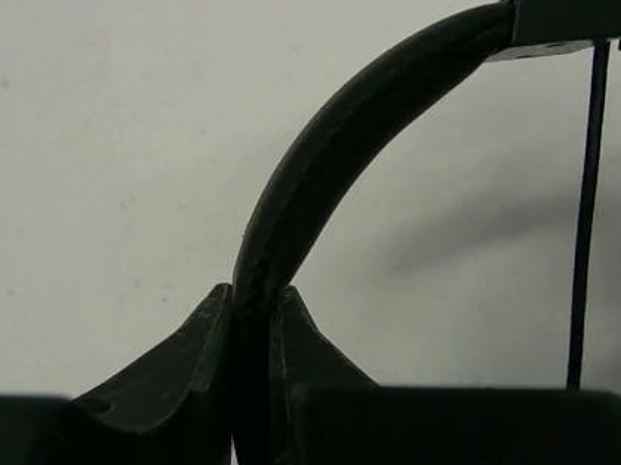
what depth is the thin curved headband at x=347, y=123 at 11.3 cm
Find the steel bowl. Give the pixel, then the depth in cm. This photo doesn't show any steel bowl.
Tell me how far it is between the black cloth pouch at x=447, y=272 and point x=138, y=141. I don't see the black cloth pouch anywhere in the frame.
